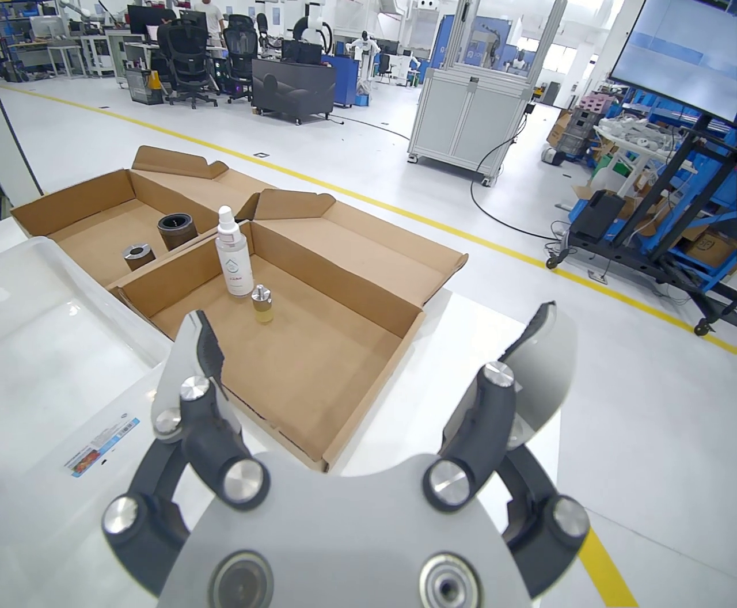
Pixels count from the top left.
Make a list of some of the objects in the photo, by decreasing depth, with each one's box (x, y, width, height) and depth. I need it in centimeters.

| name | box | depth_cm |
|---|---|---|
| black office chair | [378, 53, 14, 25] | 614.4 |
| black computer monitor | [375, 39, 23, 16] | 600.1 |
| black office chair | [223, 15, 36, 88] | 330.3 |
| black computer monitor | [180, 10, 27, 21] | 315.8 |
| black office chair | [167, 24, 51, 85] | 309.8 |
| black computer monitor | [128, 5, 48, 33] | 304.8 |
| open cardboard box | [12, 146, 260, 140] | 51.4 |
| open cardboard box | [115, 189, 352, 281] | 41.7 |
| dark metal cylinder | [158, 213, 39, 37] | 41.6 |
| dark metal cylinder | [123, 244, 32, 27] | 39.3 |
| small glass bottle | [251, 284, 22, 40] | 37.3 |
| white spray bottle | [215, 206, 39, 91] | 36.3 |

